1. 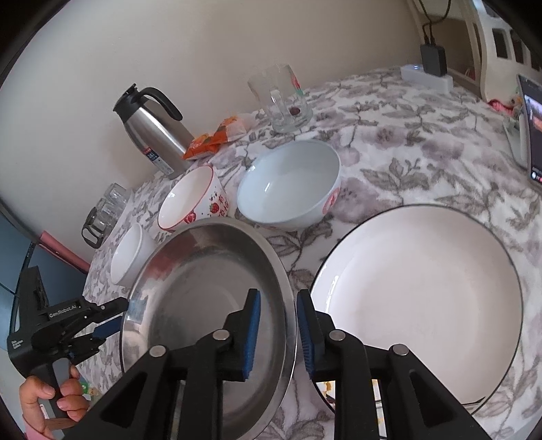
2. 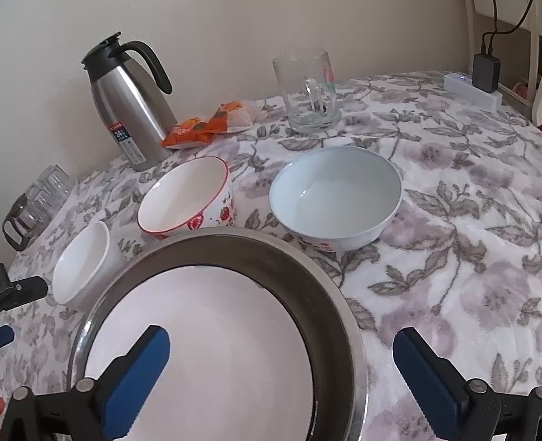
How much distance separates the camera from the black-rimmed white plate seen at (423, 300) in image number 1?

about 12.7 cm

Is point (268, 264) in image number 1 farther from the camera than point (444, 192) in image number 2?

nope

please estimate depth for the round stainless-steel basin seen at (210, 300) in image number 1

about 18.8 cm

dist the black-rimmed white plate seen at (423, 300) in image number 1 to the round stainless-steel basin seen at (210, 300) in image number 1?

about 19.2 cm

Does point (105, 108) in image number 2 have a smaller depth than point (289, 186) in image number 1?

nope

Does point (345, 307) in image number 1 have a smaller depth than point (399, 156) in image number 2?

yep

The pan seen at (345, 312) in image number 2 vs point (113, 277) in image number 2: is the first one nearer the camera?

yep

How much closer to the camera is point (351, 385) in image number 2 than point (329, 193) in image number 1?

5.2 cm

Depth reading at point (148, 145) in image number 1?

about 43.1 cm

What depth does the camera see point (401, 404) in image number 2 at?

about 13.7 cm

